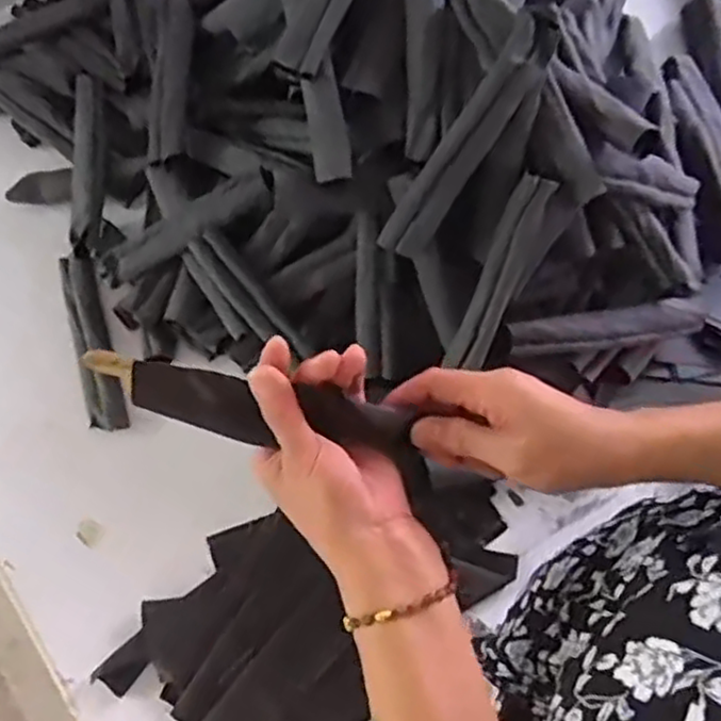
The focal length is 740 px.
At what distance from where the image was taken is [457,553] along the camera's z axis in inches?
26.55

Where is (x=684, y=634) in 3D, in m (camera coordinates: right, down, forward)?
(0.123, 0.106, 0.291)

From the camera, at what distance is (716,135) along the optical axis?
2.543 ft

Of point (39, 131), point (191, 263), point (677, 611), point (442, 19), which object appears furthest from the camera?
point (39, 131)

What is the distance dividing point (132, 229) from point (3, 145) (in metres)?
0.18

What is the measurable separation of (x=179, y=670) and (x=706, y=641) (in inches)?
18.95

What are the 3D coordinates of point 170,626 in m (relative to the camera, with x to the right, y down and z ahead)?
(-0.172, 0.241, 0.638)

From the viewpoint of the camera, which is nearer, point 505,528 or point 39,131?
point 505,528

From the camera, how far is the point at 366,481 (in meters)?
0.43

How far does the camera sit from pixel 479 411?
43.6 cm

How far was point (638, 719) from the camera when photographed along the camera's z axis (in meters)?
0.27

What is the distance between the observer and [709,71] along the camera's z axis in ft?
2.69

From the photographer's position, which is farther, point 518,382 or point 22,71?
point 22,71

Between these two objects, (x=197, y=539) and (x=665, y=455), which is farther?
(x=197, y=539)

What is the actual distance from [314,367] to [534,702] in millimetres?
224

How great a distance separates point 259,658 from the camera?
25.37 inches

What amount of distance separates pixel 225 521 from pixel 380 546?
0.985 feet

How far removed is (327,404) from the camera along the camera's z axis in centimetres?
43.1

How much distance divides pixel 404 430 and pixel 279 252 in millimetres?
281

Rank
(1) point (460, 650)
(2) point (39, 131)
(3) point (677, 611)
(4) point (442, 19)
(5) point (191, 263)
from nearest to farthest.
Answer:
(3) point (677, 611) < (1) point (460, 650) < (4) point (442, 19) < (5) point (191, 263) < (2) point (39, 131)

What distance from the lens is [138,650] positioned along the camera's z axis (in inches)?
24.63

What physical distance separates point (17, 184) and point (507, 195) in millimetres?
482

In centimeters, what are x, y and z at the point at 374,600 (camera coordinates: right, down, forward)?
(0.7, 13.2, 39.9)
